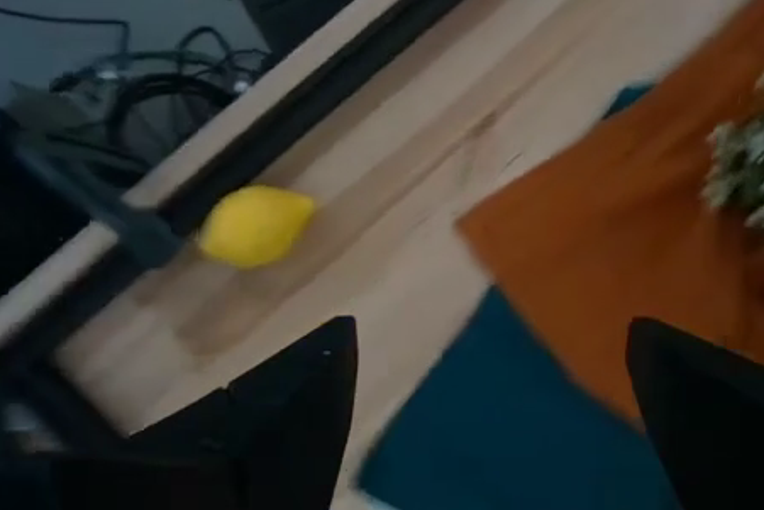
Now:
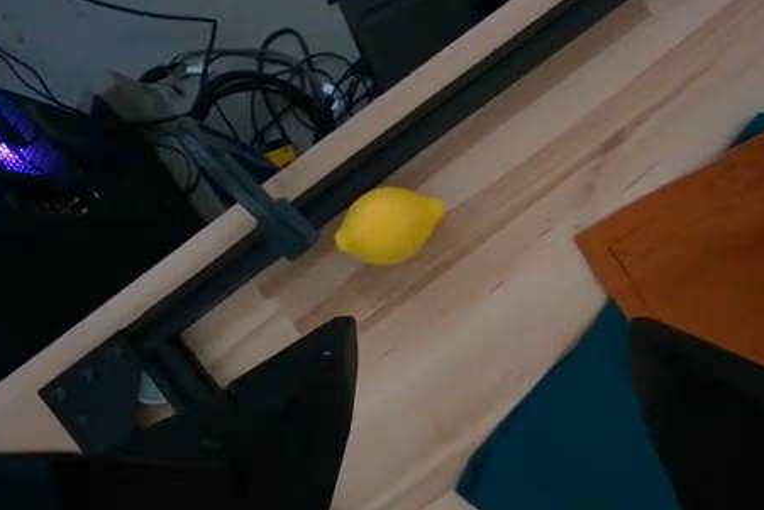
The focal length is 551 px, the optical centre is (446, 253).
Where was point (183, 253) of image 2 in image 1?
[46, 271]
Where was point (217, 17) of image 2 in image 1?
[127, 19]
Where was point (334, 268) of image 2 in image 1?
[206, 274]
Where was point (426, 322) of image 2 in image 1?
[309, 321]
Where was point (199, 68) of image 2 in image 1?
[113, 73]
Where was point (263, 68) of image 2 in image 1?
[183, 70]
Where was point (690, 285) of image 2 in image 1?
[570, 262]
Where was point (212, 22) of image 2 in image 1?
[123, 25]
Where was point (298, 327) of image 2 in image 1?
[183, 337]
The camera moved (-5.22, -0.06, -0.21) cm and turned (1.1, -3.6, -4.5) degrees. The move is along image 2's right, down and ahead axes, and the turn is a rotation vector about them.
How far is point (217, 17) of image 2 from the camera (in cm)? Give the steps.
Match in image 1: (127, 19)
Lens distortion: small
With the camera's turn undone = (127, 19) rotated by (-1.1, 3.6, 4.5) degrees = (192, 17)
Parallax in x = 192 − 217 = -25 px
Pixels from centre = 192 − 446 = -254 px
Depth = (focal length × move right − pixels from centre × move ahead) / parallax = (551 × (-5.22) − (-254) × (-0.21)) / (-25) = (-2876.22 − 53.34) / (-25) = -2929.56 / (-25) = 117.2 cm
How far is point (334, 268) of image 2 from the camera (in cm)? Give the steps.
Match in image 1: (206, 274)
Lens distortion: small
With the camera's turn undone = (206, 274) rotated by (-1.1, 3.6, 4.5) degrees = (245, 267)
Parallax in x = 245 − 334 = -89 px
Pixels from centre = 245 − 446 = -201 px
Depth = (focal length × move right − pixels from centre × move ahead) / parallax = (551 × (-5.22) − (-201) × (-0.21)) / (-89) = (-2876.22 − 42.21) / (-89) = -2918.43 / (-89) = 32.8 cm
